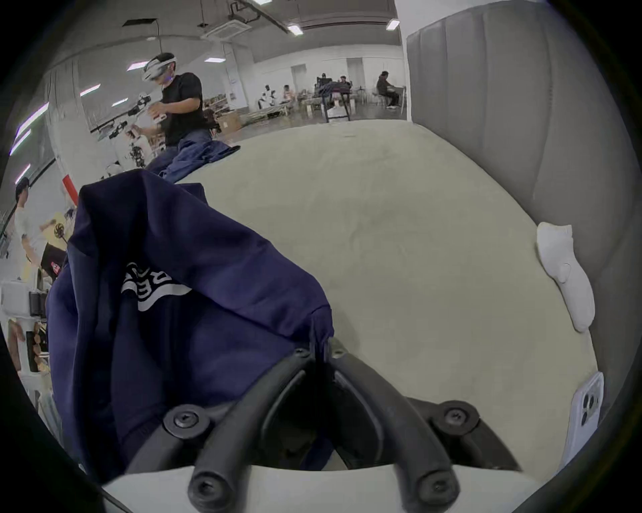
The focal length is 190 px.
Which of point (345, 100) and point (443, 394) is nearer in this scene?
point (443, 394)

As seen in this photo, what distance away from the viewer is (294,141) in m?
0.47

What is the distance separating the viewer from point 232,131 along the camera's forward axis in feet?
18.52

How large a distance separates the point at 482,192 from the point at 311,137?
45.7 centimetres

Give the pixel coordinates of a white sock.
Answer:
[563, 274]

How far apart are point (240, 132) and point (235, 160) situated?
237.86 inches

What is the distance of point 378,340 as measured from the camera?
115 mm

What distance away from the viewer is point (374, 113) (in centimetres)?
385.7

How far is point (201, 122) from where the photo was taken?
0.91 m

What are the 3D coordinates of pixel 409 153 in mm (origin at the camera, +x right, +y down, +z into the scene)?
(176, -207, 315)

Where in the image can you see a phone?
(587, 407)

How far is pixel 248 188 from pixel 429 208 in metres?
0.27

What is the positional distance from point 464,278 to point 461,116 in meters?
0.42

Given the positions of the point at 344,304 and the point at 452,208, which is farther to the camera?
the point at 452,208

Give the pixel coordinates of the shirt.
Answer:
(193, 276)

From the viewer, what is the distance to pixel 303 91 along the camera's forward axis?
6251 mm

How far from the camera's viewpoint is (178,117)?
0.77 meters

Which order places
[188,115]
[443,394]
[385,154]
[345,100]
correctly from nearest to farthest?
[443,394] → [385,154] → [188,115] → [345,100]

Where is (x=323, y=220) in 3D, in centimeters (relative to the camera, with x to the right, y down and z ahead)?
(0.3, -3.9, 20.1)

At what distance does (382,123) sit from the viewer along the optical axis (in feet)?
1.80
